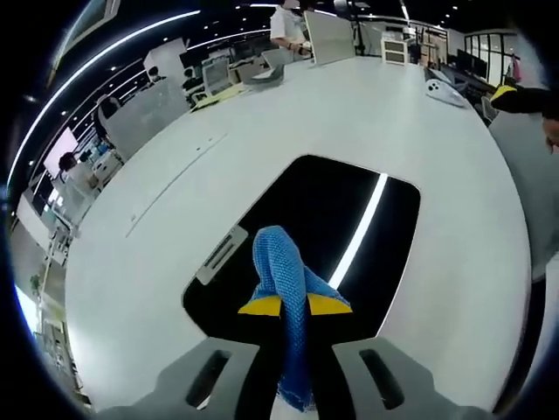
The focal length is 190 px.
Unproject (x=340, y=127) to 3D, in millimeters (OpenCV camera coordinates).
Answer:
(83, -144, 275)

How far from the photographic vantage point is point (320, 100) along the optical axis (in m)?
0.375

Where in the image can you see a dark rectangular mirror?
(327, 232)

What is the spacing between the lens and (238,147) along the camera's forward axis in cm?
30.1

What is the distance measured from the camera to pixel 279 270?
114mm

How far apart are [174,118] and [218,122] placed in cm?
61.7

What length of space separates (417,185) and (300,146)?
0.552ft

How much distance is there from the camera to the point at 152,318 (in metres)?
0.138

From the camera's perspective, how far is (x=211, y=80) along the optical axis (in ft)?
5.823

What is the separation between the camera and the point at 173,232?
210mm

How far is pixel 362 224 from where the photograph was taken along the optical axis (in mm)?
156

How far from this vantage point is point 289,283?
0.105 m

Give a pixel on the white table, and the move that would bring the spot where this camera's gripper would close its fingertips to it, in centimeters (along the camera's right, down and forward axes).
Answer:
(262, 114), offset (-6.2, -28.4, 26.0)

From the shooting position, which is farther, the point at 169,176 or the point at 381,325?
the point at 169,176

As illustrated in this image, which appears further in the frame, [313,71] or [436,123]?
[313,71]

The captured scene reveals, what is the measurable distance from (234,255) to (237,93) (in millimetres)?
745

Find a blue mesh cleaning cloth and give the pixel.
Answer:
(281,280)

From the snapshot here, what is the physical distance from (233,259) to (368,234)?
0.122 m

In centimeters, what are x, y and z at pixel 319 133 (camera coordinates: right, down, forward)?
(4.6, -12.9, 27.2)

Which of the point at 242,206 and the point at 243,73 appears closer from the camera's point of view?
the point at 242,206
